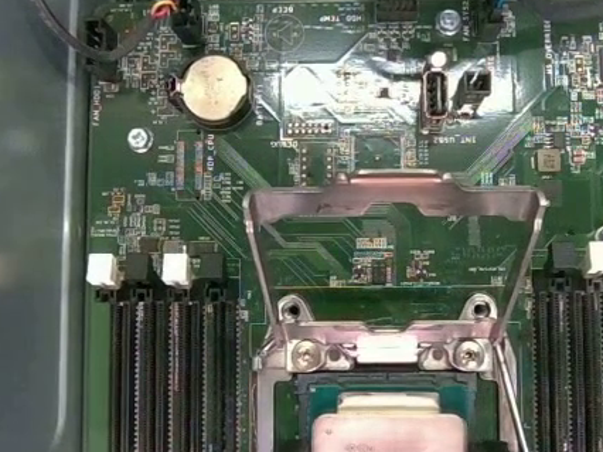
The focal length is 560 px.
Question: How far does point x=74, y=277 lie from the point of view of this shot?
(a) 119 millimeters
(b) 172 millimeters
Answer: b

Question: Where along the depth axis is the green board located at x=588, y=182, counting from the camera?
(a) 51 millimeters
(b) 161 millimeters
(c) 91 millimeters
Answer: b

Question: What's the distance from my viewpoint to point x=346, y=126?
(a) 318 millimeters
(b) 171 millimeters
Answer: b

